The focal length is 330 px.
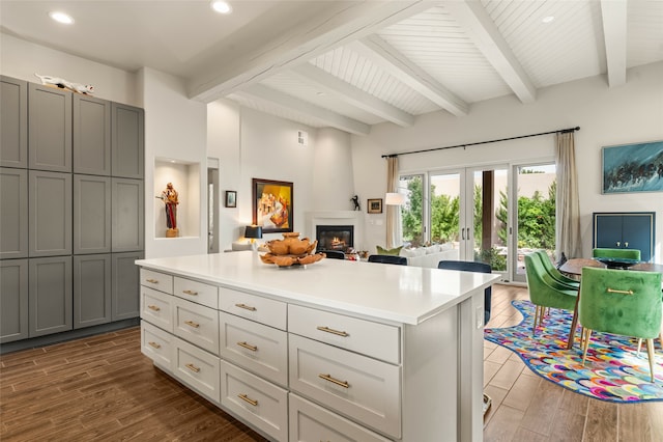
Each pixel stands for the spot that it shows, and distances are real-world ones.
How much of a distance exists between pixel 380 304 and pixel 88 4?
3.62m

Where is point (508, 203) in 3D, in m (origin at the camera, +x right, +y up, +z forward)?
(3.29, 0.32, 6.18)

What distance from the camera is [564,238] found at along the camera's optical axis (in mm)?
5352

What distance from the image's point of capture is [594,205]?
5195 millimetres

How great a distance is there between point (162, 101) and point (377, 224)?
507 centimetres

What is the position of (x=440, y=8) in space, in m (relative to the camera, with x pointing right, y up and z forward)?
(1.11, 2.15, 3.36)

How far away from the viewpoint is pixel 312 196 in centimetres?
814

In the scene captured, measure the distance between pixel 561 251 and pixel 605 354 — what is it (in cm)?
285

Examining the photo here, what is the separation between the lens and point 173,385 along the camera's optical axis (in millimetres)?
2439

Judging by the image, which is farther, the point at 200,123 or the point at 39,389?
the point at 200,123

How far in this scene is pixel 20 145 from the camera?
3.13 meters

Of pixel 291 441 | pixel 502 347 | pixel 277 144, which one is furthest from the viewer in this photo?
pixel 277 144

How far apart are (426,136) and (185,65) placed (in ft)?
15.7

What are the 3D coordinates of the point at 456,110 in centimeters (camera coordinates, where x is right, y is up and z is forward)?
(232, 205, 617)

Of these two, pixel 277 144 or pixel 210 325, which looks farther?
pixel 277 144

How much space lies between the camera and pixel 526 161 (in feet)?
19.3

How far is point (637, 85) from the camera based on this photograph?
4.84m

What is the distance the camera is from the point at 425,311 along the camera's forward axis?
1140mm

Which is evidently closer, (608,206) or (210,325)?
(210,325)

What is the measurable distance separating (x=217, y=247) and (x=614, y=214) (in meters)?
6.50

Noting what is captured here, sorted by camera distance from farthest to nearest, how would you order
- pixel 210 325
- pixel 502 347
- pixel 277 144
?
pixel 277 144 → pixel 502 347 → pixel 210 325

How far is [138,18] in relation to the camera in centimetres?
311

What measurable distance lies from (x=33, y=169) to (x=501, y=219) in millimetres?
6851
